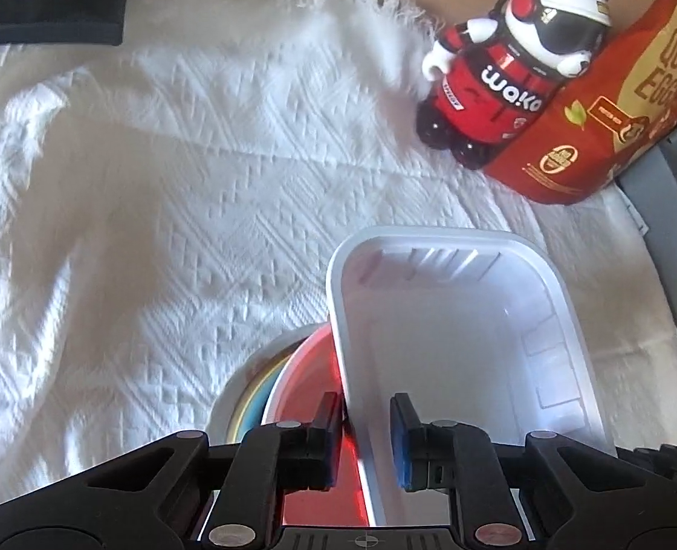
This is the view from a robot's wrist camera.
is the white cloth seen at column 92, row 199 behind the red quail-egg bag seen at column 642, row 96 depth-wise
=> no
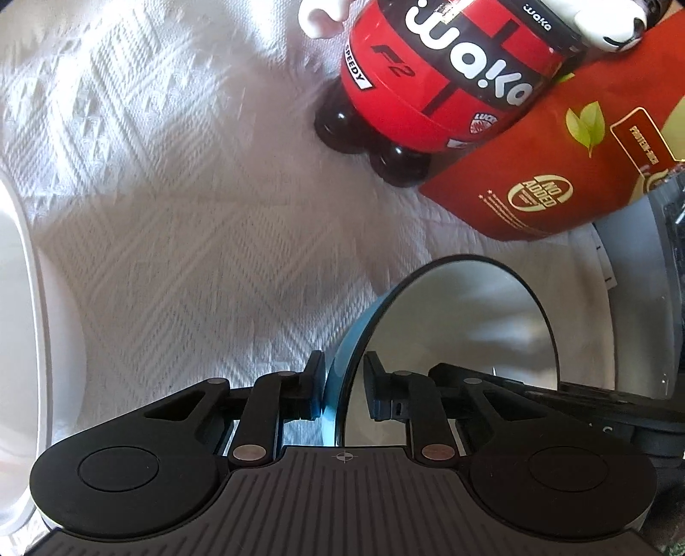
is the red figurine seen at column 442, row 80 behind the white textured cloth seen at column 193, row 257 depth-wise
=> no
